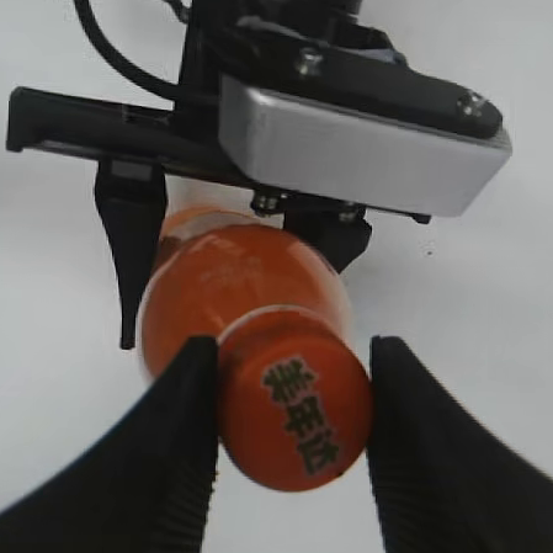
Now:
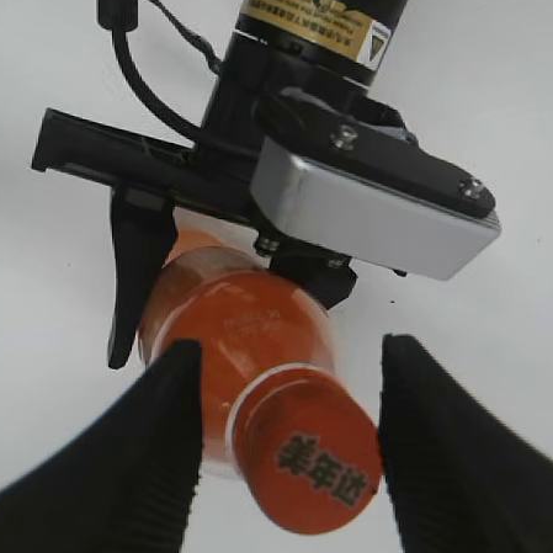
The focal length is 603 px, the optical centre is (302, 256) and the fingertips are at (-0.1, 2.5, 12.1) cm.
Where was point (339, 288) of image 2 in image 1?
[353, 244]
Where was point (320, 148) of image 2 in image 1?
[282, 77]
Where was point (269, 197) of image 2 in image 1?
[236, 142]
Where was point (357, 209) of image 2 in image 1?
[338, 147]
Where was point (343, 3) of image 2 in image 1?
out of view
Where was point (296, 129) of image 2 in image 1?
[250, 59]
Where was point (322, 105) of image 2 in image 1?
[287, 32]
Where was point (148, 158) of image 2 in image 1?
[125, 124]
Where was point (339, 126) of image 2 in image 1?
[301, 49]
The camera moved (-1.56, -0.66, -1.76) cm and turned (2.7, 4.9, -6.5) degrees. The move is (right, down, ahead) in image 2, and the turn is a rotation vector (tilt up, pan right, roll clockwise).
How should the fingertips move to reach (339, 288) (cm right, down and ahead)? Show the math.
Same point in image 1: (353, 244)
Lens distortion: small
With the camera's turn undone = (353, 244) rotated by (-2.7, -4.9, 6.5) degrees = (301, 275)
Shift in x = 301 - 339 = -38 px
Pixels from centre = 301 - 302 = -1 px
Depth = (focal length · move right - pixels from centre · move ahead) / shift = (603 · (-1.56) - (-1) · (-1.76)) / (-38) = (-940.68 - 1.76) / (-38) = -942.44 / (-38) = 24.8 cm
Right of the camera = (x - centre x) · depth / focal length = (339 - 302) · 24.8 / 603 = 1.5 cm
Down from the camera = (y - centre y) · depth / focal length = (288 - 256) · 24.8 / 603 = 1.3 cm
From the fingertips = (right, down, depth) - fingertips = (1.5, 1.3, 24.8) - (-0.1, 2.5, 12.1) = (1.6, -1.2, 12.7) cm
Would closing now pinch that exact spot? no
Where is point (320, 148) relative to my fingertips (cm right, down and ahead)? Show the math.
Same point in image 1: (282, 77)
Lens distortion: small
With the camera's turn undone = (282, 77) rotated by (-2.7, -4.9, 6.5) degrees = (250, 103)
Shift in x = 250 - 320 = -70 px
Pixels from centre = 250 - 302 = -52 px
Depth = (focal length · move right - pixels from centre · move ahead) / shift = (603 · (-1.56) - (-52) · (-1.76)) / (-70) = (-940.68 - 91.52) / (-70) = -1032.2 / (-70) = 14.7 cm
Right of the camera = (x - centre x) · depth / focal length = (320 - 302) · 14.7 / 603 = 0.4 cm
Down from the camera = (y - centre y) · depth / focal length = (148 - 256) · 14.7 / 603 = -2.6 cm
From the fingertips = (right, down, depth) - fingertips = (0.4, -2.6, 14.7) - (-0.1, 2.5, 12.1) = (0.5, -5.1, 2.6) cm
Would closing now pinch that exact spot? no
